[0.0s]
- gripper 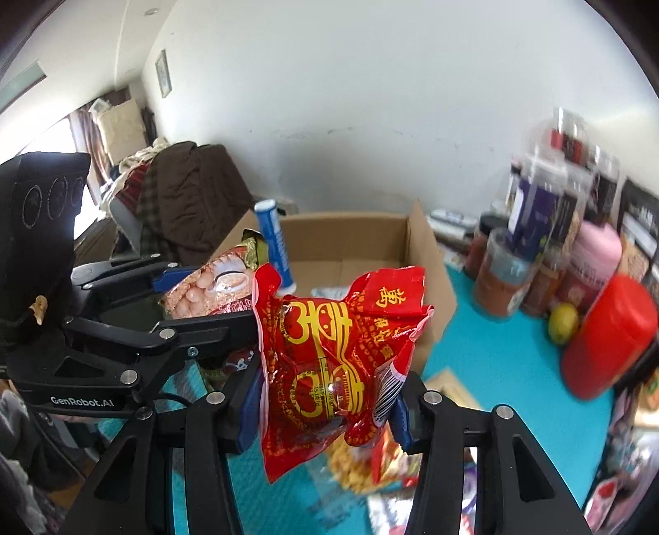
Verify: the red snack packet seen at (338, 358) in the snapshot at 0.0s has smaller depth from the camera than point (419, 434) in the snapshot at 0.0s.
no
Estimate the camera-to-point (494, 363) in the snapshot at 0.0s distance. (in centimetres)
26.0
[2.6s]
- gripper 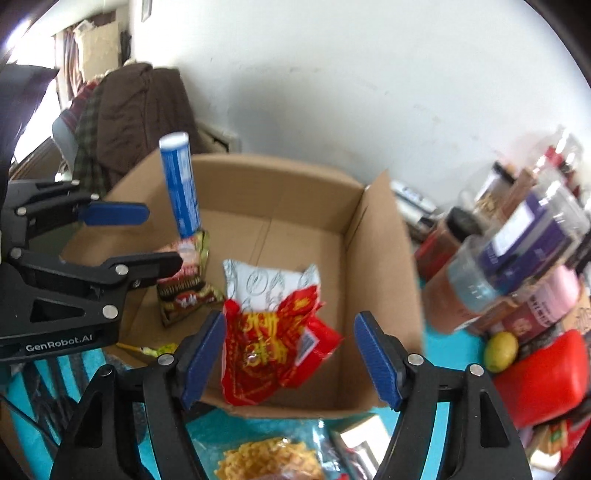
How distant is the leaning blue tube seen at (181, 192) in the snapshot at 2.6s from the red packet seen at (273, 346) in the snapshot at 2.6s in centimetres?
16.2
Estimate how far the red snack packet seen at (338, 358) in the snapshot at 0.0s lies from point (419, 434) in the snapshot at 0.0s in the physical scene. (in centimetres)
4.3
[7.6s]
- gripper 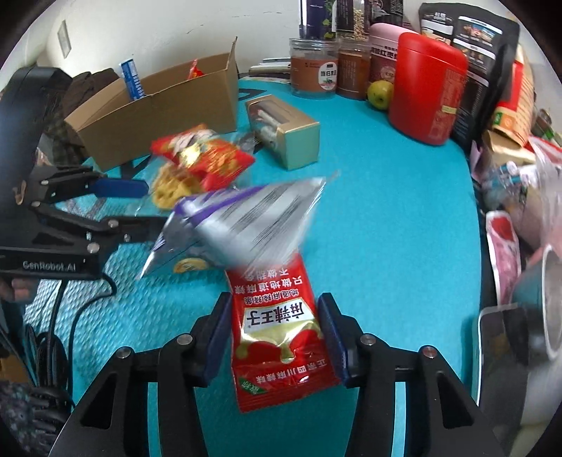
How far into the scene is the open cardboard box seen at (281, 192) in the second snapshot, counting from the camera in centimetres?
28.2
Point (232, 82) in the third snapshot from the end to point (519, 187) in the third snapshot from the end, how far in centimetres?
103.8
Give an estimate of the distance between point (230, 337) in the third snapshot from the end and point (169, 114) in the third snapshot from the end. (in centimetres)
222.5
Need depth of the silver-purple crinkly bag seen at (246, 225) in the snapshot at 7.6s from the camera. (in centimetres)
9.5
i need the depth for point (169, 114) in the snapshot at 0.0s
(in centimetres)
140.7
